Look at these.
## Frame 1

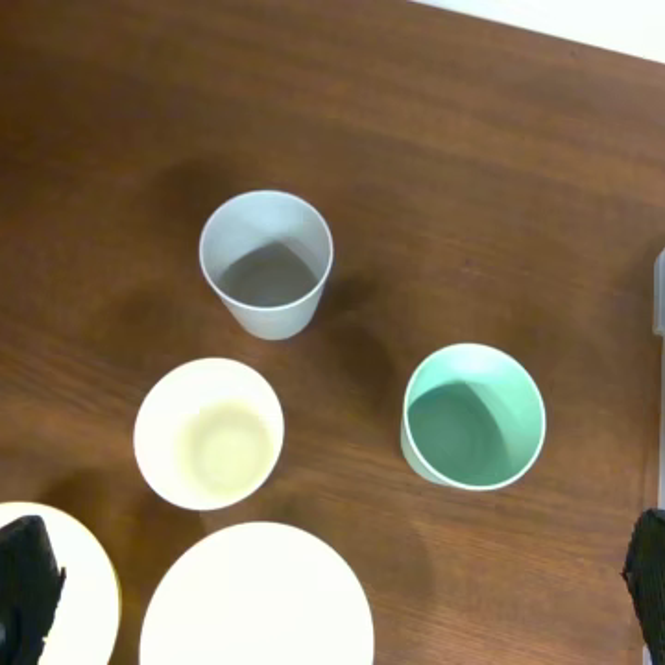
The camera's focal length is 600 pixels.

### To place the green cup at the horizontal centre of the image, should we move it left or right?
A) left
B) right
A)

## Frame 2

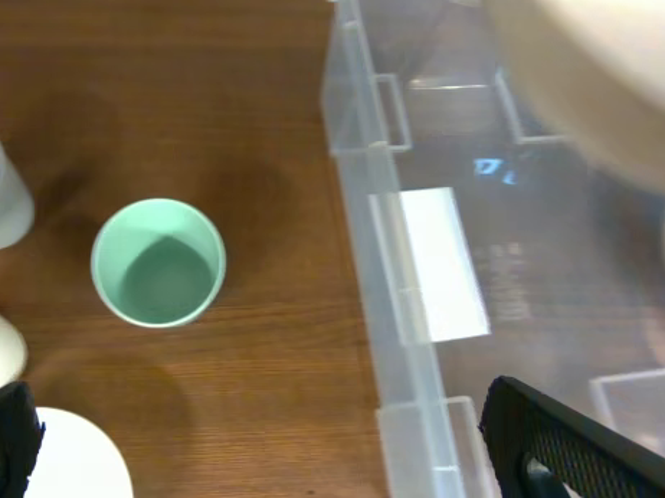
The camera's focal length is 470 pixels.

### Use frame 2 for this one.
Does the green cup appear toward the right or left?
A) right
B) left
B)

